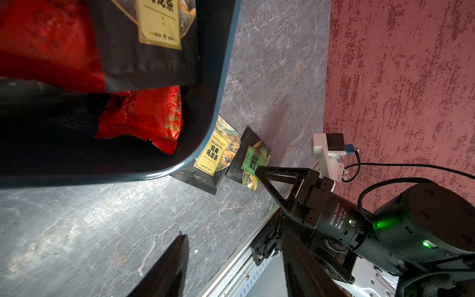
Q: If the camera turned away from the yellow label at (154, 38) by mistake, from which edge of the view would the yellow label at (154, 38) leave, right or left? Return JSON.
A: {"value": "left"}
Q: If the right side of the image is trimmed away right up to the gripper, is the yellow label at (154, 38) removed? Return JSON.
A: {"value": "no"}
